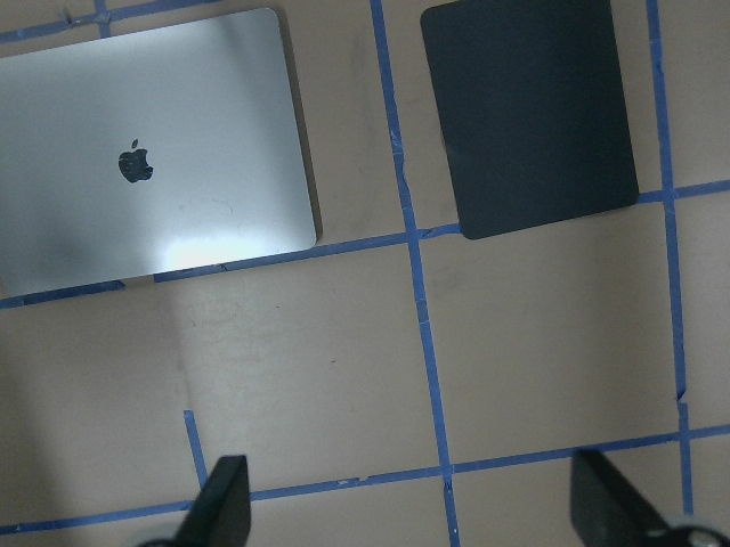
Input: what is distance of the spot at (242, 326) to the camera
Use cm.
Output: 51.5 cm
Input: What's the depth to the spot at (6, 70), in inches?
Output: 18.8 in
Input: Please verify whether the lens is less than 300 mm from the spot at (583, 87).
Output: no
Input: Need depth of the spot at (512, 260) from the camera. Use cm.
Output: 49.9 cm
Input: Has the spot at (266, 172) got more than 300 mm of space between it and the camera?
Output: yes
